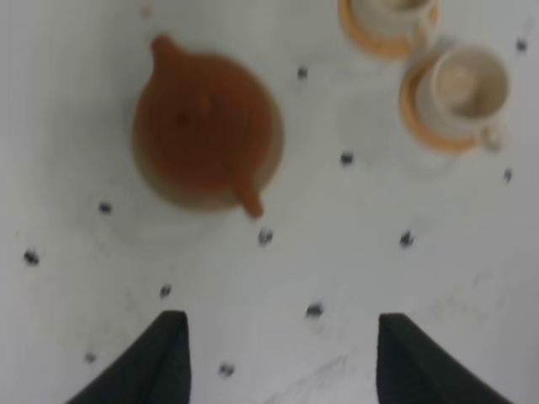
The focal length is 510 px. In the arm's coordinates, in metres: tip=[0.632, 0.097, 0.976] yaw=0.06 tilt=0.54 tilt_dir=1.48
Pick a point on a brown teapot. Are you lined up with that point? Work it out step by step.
Brown teapot: pixel (205, 118)
Going straight down, the gripper lands at: (249, 291)
Gap right in the picture ≈ -0.028 m
Gap up in the picture ≈ 0.103 m
Picture right, in the arm's axes = (cos(yaw), sin(yaw)) = (cos(0.06), sin(0.06)) = (0.998, 0.060)
Picture up, in the arm's axes = (-sin(yaw), cos(yaw)) = (-0.060, 0.998)
Move = gap right × picture right + gap up × picture up = -0.028 × (0.998, 0.060) + 0.103 × (-0.060, 0.998) = (-0.034, 0.101) m
New position = tip + move = (0.632, 0.097) + (-0.034, 0.101) = (0.598, 0.198) m
Length of the move = √((-0.034)² + 0.101²) = 0.107 m
Lined up (within 0.02 m)? 0.107 ≥ 0.02, so no
